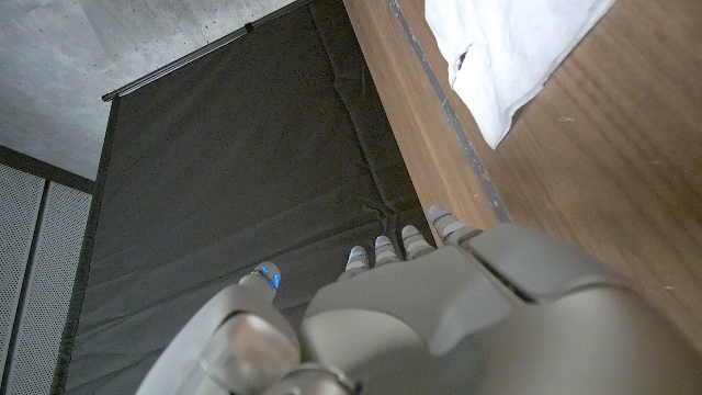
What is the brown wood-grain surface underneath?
It is underneath a piece of white, tissue-like material.
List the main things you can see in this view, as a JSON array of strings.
["grey robotic hand", "white tissue-like material", "brown wood-grain surface", "black fabric screen", "grey concrete-like surface", "perforated light panels"]
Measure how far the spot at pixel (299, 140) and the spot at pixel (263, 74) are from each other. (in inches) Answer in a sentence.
The distance separating the spot at pixel (299, 140) and the spot at pixel (263, 74) is roughly 11 inches.
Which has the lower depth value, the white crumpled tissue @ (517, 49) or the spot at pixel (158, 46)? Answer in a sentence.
From the camera's viewpoint, the closer of the white crumpled tissue @ (517, 49) and the spot at pixel (158, 46) is the white crumpled tissue @ (517, 49).
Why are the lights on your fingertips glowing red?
They aren't red; the glow visible on my fingertips is blue.
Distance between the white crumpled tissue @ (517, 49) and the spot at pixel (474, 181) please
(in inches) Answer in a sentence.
The white crumpled tissue @ (517, 49) and the spot at pixel (474, 181) are 5 inches apart.
